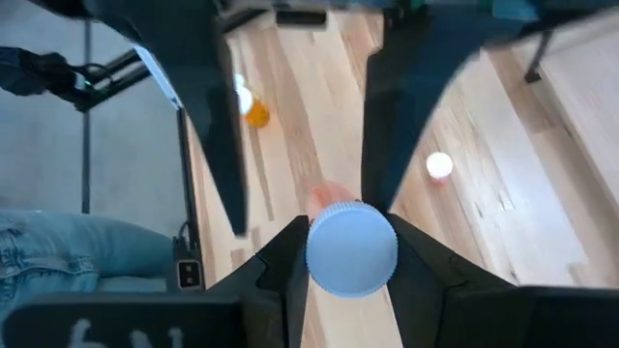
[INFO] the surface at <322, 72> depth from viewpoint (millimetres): 509
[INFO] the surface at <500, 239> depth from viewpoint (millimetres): 365
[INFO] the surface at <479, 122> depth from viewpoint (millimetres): 403
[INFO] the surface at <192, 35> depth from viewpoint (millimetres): 85
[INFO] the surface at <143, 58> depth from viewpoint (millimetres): 546
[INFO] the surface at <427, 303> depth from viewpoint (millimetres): 70
